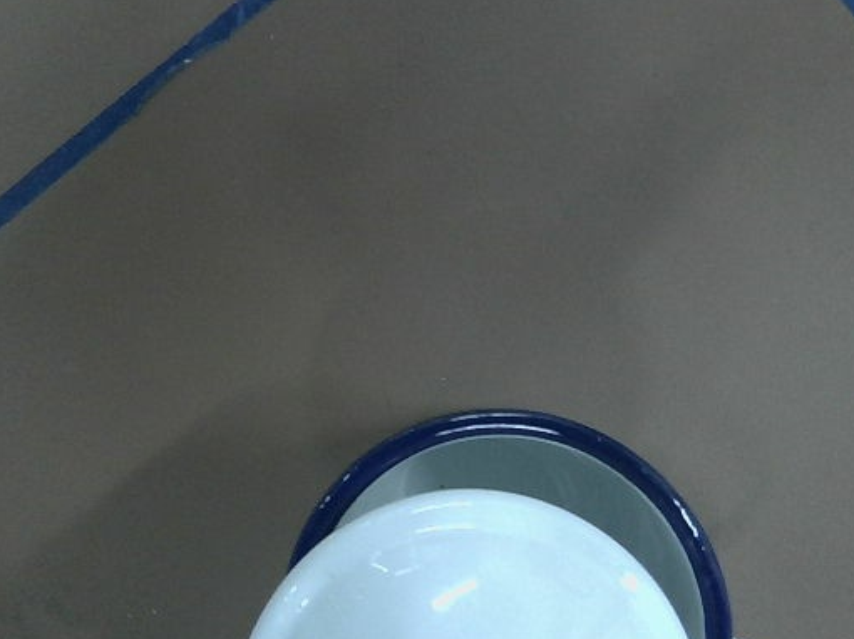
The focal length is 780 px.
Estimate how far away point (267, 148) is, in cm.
29.8
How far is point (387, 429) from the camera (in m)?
0.292
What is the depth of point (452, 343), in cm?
29.1
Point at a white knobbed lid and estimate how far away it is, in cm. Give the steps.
Pixel: (468, 613)
Edges: (262, 614), (675, 614)
Apparent span = 675 − 262 = 413 px
Physical span ≈ 8.9 cm
Depth = focal length × physical span / apparent span = 780 × 8.9 / 413 = 16.8 cm
